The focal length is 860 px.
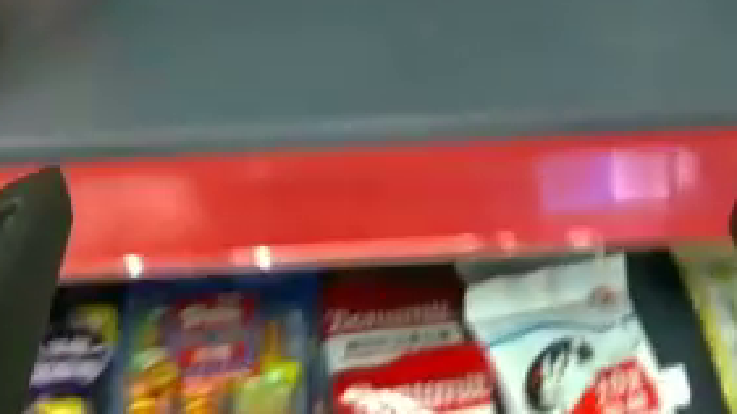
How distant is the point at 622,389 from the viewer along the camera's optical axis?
647mm

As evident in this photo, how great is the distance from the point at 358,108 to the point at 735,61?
0.472 ft

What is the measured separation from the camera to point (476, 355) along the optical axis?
0.66 metres

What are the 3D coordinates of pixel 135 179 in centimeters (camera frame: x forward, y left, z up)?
(28.4, 7.7, 0.9)

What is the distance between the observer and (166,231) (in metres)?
0.29

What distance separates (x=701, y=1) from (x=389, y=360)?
38.9 cm

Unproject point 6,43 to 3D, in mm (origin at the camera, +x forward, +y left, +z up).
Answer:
(331, 140, 63)

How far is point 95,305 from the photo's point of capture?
70.7cm

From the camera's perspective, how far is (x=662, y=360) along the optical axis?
0.72 metres

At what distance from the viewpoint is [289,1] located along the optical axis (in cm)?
35.6

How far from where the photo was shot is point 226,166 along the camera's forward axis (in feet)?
0.94

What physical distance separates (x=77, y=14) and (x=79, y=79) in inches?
1.89

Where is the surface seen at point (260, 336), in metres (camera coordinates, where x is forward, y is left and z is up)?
(0.680, 0.086, -0.103)

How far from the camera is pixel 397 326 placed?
2.310 ft

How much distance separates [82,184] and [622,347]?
495 mm

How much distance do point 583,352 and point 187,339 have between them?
30.7 centimetres

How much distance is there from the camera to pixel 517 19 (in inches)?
13.66

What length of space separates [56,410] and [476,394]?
318 millimetres
